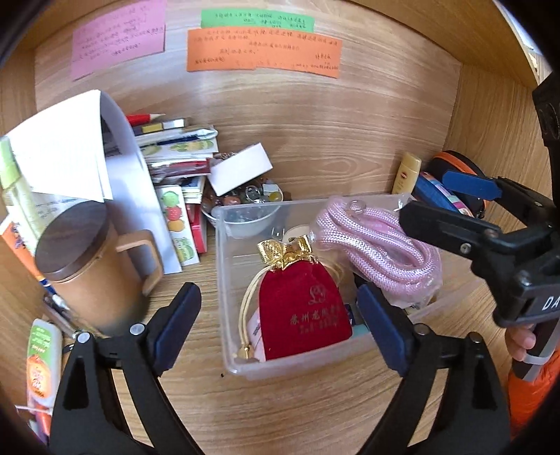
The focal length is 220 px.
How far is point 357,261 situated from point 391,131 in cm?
30.7

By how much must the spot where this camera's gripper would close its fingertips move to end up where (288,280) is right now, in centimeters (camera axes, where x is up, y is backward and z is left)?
(-0.1, -1.0, -0.6)

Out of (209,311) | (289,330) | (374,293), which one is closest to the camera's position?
(374,293)

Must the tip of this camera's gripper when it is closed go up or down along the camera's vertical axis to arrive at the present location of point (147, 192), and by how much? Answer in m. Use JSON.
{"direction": "up", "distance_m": 0.064}

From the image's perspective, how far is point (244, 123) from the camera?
10.48 inches

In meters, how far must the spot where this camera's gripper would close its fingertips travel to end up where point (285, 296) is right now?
0.012

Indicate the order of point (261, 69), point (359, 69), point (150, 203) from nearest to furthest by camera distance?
point (150, 203)
point (261, 69)
point (359, 69)

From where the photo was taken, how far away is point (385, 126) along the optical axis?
1.056 feet

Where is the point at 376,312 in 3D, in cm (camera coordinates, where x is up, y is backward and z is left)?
(-3.9, -8.5, -4.4)

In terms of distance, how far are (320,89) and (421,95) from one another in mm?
222

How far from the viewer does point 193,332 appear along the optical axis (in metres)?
0.182

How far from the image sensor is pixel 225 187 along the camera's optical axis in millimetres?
237

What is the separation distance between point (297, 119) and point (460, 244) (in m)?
0.274

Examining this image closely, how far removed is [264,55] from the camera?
210 millimetres

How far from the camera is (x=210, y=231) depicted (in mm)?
289

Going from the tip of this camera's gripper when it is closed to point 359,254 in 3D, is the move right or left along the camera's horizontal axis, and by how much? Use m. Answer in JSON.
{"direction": "right", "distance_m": 0.059}

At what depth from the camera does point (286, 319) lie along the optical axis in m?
0.129

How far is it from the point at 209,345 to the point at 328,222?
159mm

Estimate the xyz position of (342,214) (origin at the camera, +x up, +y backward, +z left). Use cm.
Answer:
(1.0, -18.1, -5.4)

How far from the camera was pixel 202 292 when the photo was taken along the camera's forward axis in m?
0.220

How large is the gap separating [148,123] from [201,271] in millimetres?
190

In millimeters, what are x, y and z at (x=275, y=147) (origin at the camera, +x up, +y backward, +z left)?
(116, -302, 6)

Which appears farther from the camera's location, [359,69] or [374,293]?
[359,69]

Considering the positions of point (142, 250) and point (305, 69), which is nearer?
point (142, 250)

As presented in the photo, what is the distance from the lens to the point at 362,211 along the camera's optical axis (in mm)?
191

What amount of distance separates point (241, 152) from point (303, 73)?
0.488ft

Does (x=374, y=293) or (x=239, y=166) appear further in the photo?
(x=239, y=166)
